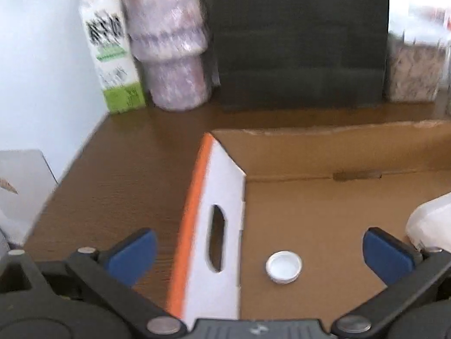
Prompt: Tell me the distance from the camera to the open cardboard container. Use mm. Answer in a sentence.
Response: In camera coordinates, the open cardboard container has a depth of 346 mm.

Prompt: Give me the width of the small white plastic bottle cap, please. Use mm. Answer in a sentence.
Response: To fit around the small white plastic bottle cap, the fingers should spread 33 mm.

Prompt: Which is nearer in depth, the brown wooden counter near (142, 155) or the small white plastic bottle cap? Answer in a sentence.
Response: Looking at the brown wooden counter and the small white plastic bottle cap, the camera sits closer to the small white plastic bottle cap.

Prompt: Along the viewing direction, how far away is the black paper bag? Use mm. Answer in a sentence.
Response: The camera sees the black paper bag at a depth of 420 mm.

